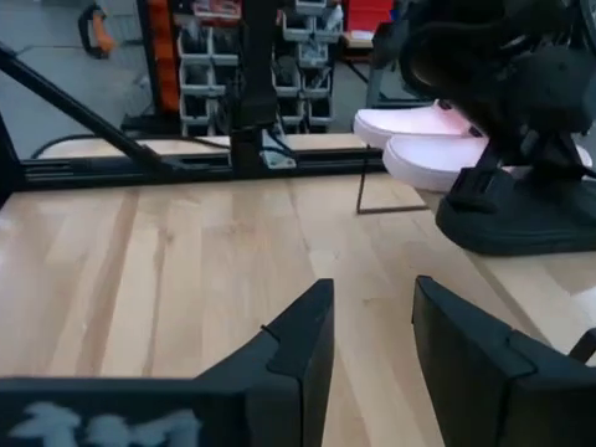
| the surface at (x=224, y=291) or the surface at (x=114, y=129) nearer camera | surface at (x=224, y=291) |
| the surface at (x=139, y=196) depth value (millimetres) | 650 |
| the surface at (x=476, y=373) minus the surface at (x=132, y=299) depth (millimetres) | -411 |
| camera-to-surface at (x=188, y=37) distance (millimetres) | 2201 |
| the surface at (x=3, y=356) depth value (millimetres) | 411 |
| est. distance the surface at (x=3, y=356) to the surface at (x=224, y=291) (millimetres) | 218 |
